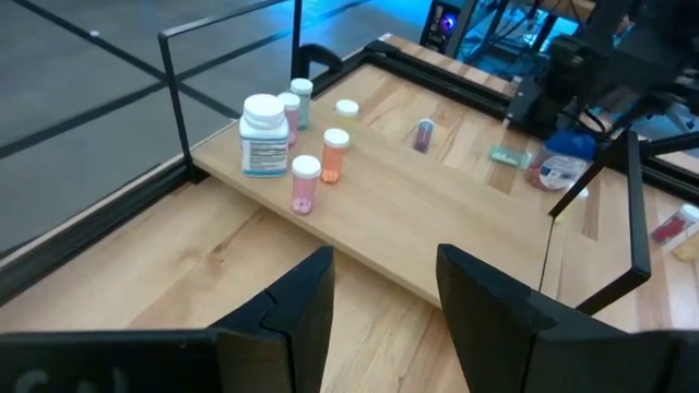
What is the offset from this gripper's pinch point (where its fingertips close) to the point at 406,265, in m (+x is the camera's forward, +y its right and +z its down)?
(0.240, 0.043, 0.046)

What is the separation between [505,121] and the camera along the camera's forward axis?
26.24 inches

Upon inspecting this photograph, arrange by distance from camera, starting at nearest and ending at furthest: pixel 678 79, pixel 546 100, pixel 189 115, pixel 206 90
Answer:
pixel 678 79
pixel 546 100
pixel 189 115
pixel 206 90

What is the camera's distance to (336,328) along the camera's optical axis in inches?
13.33

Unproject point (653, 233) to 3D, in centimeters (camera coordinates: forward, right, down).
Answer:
(52.4, 45.0, 5.0)

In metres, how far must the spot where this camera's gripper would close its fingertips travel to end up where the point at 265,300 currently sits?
0.048

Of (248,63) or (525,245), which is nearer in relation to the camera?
(525,245)

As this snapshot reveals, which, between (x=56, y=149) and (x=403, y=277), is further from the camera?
(x=56, y=149)

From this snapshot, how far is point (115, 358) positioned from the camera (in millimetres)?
36

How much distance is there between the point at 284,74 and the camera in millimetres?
2302

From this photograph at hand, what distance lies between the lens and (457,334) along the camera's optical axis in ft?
0.292

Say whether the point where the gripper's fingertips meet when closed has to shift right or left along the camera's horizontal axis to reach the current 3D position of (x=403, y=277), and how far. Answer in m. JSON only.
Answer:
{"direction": "right", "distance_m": 0.038}

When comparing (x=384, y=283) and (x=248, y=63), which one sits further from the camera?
(x=248, y=63)

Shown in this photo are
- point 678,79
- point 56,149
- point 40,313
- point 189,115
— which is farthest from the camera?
point 189,115

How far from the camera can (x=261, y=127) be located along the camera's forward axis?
348 millimetres

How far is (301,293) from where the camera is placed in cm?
7.3

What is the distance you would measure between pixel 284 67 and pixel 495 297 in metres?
2.524

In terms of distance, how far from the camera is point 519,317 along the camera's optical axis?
0.062 m

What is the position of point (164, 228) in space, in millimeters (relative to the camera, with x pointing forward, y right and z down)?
(380, -203, 31)

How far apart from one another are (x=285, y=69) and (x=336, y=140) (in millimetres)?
2198

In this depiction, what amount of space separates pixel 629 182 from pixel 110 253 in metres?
0.466

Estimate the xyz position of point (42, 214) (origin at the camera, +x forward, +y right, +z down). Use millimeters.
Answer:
(1301, -1157, 55)

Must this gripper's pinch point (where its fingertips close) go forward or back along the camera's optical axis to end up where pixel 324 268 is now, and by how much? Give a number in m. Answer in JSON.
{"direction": "back", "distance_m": 0.022}

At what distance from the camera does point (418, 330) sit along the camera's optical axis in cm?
35.2

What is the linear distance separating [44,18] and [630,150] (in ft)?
10.452

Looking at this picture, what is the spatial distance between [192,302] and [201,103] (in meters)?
1.859

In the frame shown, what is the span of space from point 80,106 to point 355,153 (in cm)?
192.5
